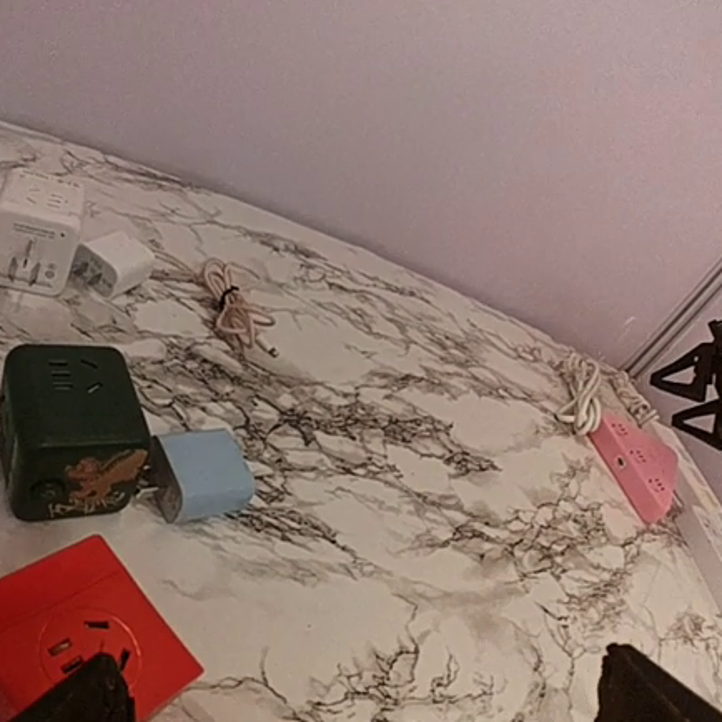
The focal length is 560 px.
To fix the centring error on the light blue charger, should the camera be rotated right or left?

Left.

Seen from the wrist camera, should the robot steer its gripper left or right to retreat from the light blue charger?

Right.

